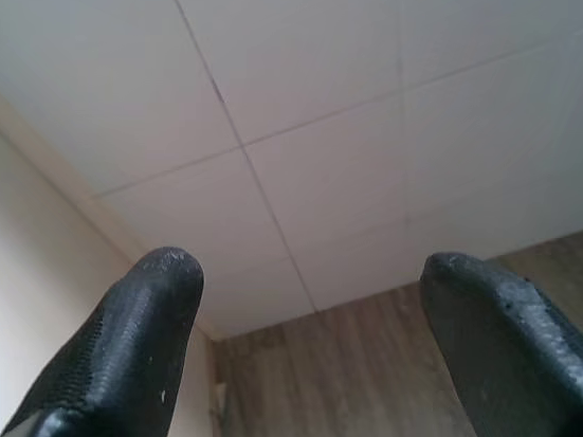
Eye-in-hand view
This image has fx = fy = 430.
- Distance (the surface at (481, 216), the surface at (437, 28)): 16.0 inches
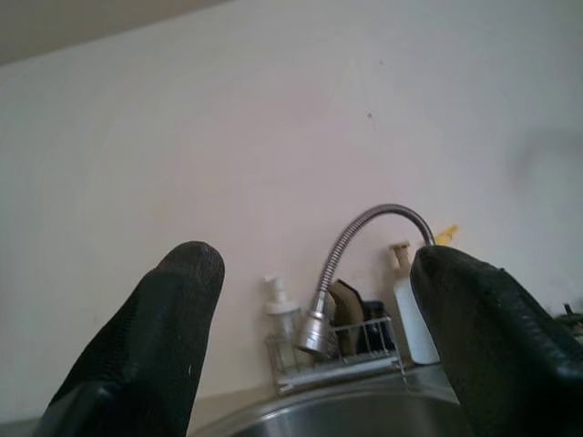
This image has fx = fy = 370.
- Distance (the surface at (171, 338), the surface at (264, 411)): 19.3 inches
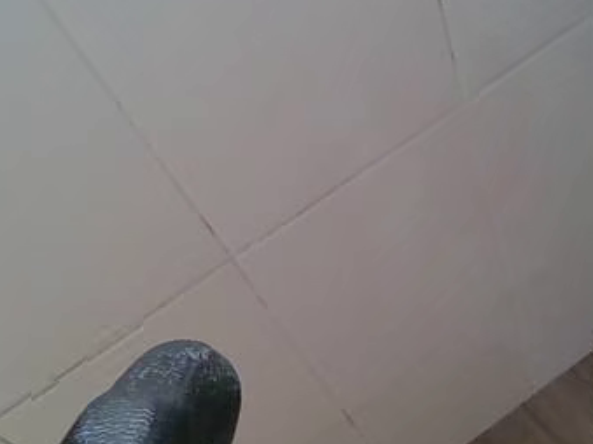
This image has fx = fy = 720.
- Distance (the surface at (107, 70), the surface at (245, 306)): 8.1 inches
